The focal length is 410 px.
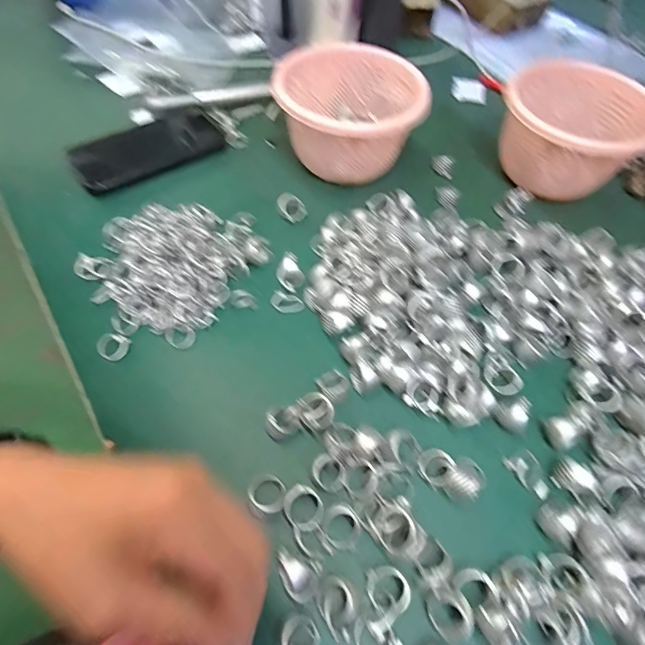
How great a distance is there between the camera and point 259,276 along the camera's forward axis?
1.219 feet

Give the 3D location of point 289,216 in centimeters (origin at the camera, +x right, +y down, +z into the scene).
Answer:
(-3.4, -10.7, 41.4)

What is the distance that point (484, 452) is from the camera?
1.028 ft

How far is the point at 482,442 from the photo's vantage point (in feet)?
1.040

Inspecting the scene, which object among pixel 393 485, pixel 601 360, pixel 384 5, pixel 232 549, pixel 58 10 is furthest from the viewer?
pixel 58 10

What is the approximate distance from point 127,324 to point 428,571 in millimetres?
279

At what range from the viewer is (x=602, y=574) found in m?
0.253

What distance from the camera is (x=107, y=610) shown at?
0.458 ft

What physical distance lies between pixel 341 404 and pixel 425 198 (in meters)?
0.282

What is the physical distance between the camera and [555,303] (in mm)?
362

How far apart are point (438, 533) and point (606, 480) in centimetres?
12.0

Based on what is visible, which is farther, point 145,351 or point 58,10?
point 58,10

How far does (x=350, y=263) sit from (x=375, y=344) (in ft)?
0.240

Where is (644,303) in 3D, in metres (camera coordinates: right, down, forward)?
(0.256, -0.015, 0.328)

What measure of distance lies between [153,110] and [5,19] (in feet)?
1.154

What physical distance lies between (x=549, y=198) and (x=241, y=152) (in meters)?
0.349

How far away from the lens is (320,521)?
0.263 metres

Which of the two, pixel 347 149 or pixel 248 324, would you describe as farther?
pixel 347 149

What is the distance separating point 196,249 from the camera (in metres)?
0.350

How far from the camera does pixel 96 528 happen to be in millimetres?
144

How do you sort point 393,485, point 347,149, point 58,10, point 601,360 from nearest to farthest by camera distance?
point 393,485, point 601,360, point 347,149, point 58,10

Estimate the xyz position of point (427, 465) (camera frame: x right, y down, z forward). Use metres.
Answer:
(0.073, 0.099, 0.287)

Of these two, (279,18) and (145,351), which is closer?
(145,351)
